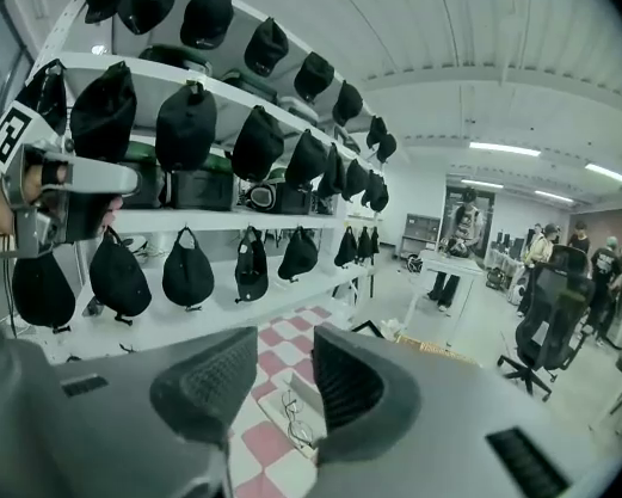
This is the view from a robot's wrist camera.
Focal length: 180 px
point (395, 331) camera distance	49.8 cm
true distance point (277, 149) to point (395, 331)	64.8 cm
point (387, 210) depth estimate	462.2 cm
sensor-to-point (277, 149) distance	49.5 cm
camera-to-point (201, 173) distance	57.3 cm
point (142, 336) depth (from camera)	37.8 cm
